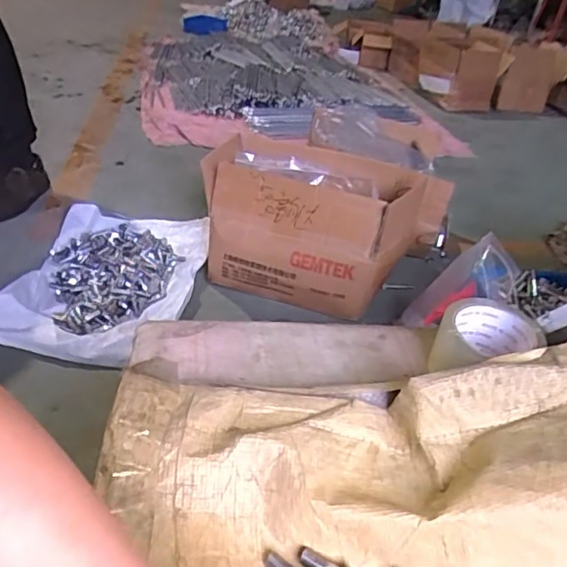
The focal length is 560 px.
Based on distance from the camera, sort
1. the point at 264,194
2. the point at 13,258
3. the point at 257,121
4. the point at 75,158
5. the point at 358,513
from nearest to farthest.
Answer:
the point at 358,513
the point at 264,194
the point at 13,258
the point at 75,158
the point at 257,121

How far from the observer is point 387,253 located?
113.8 cm

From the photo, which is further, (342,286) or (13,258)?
(13,258)

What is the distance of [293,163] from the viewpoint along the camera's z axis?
1186 millimetres

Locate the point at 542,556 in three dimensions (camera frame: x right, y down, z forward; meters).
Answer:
(0.179, 0.189, 0.388)

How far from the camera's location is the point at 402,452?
457 mm

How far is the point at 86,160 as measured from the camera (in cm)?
176.0

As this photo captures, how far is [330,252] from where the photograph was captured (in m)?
1.109

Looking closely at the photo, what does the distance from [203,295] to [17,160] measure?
609 mm

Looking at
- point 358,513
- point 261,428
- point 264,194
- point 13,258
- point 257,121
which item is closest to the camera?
point 358,513

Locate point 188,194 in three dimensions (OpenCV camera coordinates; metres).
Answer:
(-0.275, -0.260, 1.628)

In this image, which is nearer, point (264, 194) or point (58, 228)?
point (264, 194)

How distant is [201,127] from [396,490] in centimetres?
195.6

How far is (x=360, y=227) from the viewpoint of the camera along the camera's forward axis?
1.085 m

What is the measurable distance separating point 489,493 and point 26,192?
1366mm

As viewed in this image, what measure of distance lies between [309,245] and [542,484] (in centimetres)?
75.8

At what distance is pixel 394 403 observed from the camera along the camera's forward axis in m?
0.488

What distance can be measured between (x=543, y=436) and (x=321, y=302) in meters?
0.721

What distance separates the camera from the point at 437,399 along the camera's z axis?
46.9 centimetres

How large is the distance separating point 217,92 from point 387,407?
2.215m

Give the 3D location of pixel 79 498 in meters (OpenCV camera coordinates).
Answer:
(-0.094, 0.100, 0.259)

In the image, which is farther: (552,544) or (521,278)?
(521,278)

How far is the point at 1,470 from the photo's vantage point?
0.247 m
